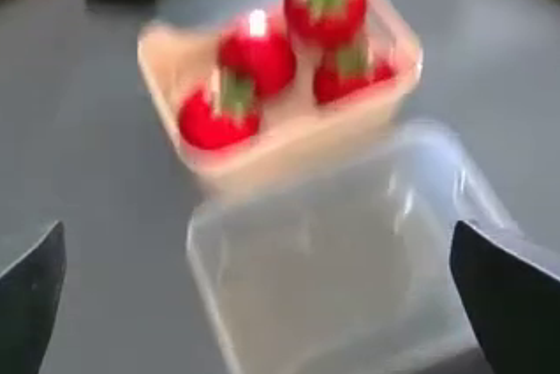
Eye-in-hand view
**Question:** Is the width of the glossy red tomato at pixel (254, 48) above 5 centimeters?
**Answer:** Yes.

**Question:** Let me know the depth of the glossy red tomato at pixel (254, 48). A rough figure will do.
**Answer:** About 47 centimeters.

